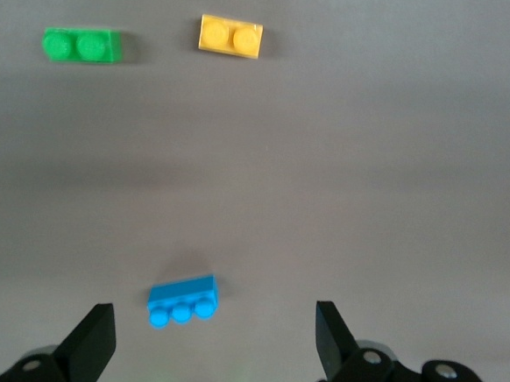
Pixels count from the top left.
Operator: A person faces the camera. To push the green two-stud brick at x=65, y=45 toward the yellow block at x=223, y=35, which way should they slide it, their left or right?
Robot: left
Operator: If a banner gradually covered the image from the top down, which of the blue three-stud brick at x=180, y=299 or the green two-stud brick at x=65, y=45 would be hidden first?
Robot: the green two-stud brick
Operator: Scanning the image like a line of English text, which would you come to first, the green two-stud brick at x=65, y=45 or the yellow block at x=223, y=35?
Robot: the green two-stud brick
